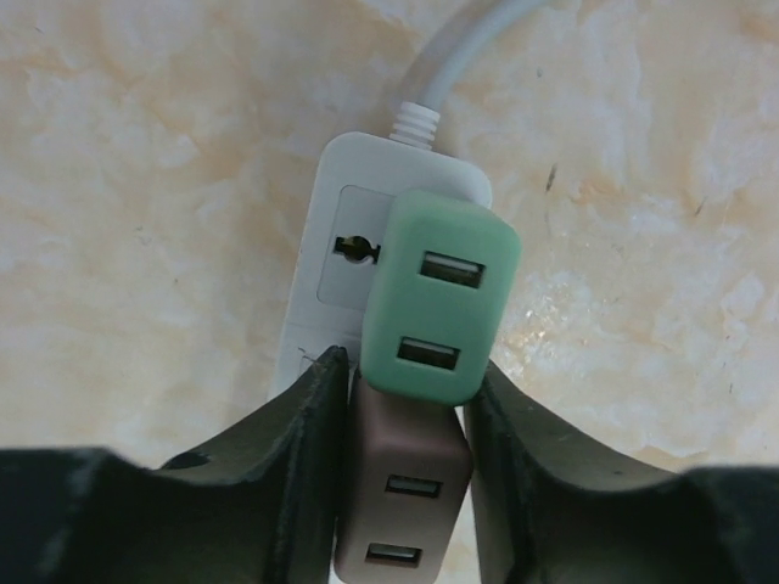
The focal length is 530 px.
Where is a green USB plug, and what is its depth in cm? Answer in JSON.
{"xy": [452, 248], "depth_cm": 10.4}
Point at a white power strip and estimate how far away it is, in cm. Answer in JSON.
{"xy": [373, 167], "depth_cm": 13.8}
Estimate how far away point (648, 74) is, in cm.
17.0
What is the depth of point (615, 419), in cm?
20.3
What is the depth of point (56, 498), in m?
0.03
